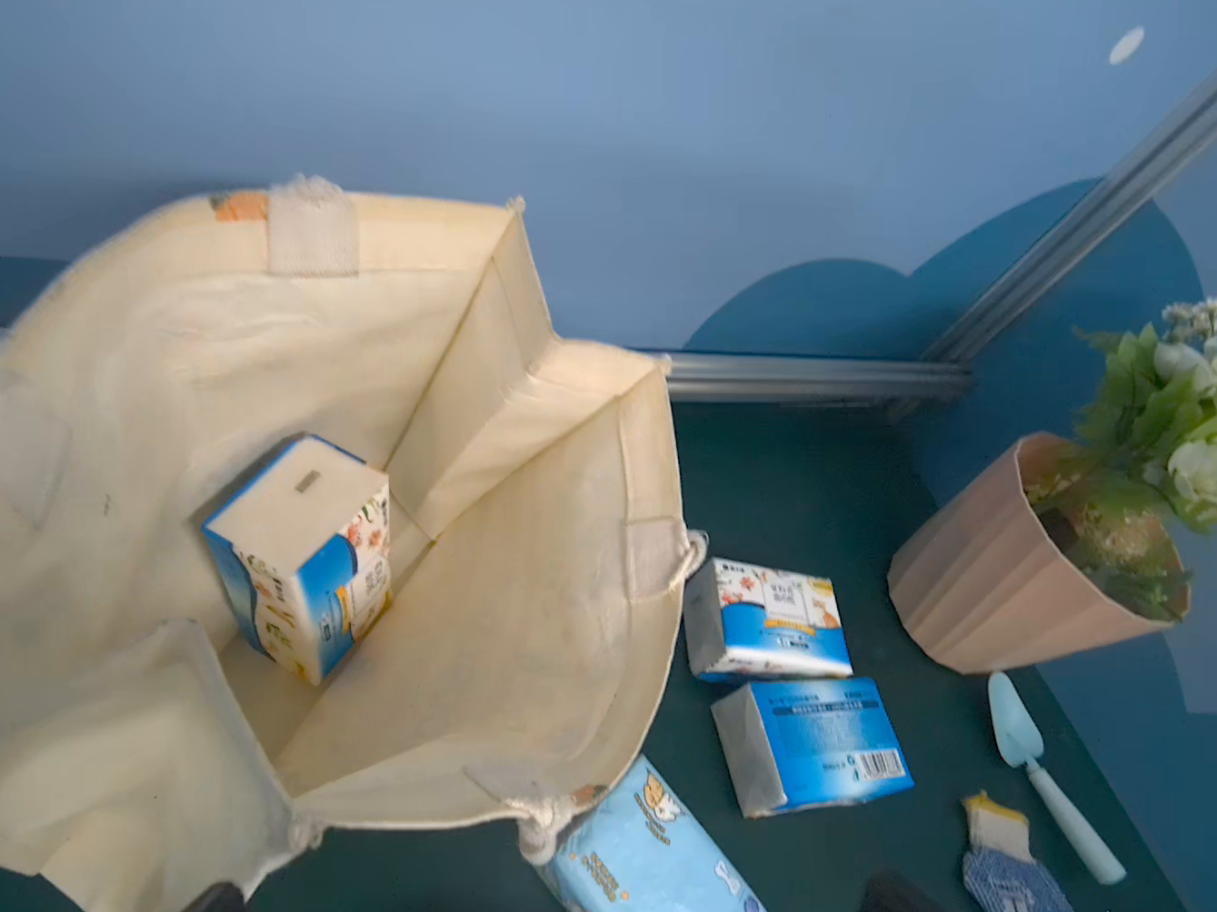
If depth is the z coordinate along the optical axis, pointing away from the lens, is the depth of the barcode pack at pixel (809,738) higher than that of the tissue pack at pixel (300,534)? yes
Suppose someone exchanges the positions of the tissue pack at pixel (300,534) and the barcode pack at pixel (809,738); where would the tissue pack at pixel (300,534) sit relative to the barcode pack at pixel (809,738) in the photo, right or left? right
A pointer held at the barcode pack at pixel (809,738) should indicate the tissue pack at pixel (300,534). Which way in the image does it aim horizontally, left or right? left
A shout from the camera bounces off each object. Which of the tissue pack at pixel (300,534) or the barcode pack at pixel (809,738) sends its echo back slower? the barcode pack
